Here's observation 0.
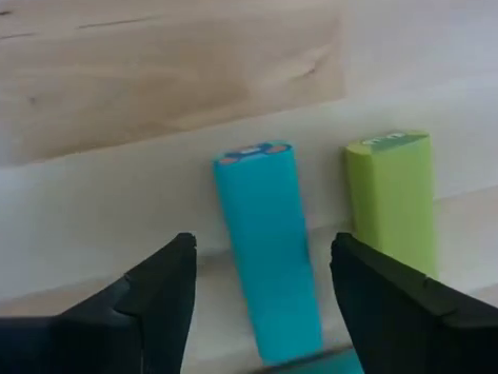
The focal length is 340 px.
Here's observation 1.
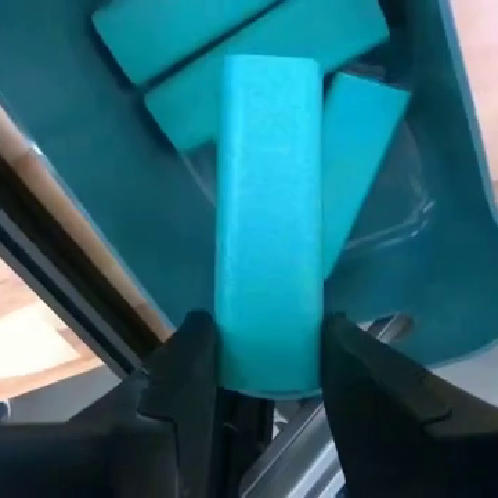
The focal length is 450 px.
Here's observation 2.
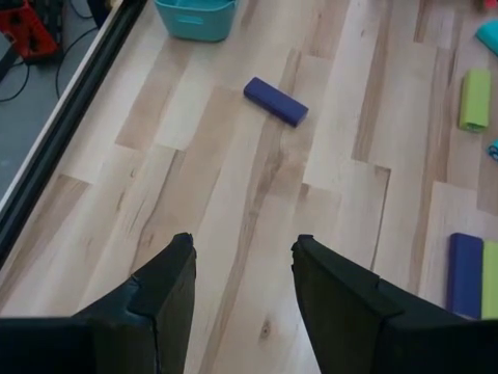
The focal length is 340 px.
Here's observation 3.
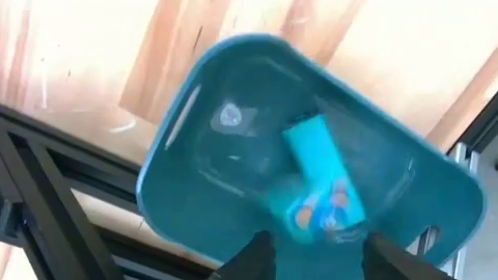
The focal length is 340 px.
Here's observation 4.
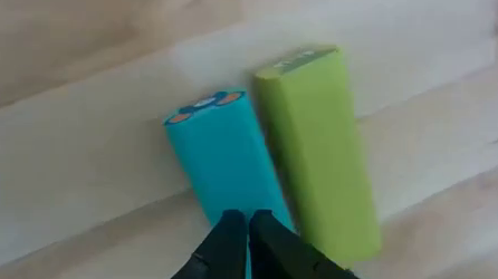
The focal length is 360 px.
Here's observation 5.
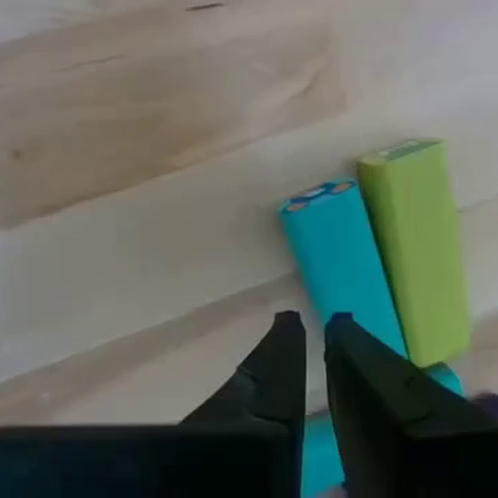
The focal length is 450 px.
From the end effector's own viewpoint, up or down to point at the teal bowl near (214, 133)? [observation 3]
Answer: up
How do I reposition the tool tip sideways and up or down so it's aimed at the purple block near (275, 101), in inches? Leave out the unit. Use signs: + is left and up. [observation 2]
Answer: -2.3, 0.8
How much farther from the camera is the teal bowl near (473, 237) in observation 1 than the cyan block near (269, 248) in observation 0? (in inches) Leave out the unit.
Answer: 1.4
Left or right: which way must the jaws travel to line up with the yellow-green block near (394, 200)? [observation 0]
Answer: right
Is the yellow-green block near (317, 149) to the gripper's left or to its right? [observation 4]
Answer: right
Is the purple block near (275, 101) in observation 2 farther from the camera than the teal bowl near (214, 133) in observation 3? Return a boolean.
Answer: True
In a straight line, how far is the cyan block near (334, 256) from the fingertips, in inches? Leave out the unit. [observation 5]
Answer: 1.3
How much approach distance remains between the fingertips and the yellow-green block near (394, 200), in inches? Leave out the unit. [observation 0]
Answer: 0.3
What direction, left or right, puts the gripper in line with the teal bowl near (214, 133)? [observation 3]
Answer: left
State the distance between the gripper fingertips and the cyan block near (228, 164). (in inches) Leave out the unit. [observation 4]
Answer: 0.8
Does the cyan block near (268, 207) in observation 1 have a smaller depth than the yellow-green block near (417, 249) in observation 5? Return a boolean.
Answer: True
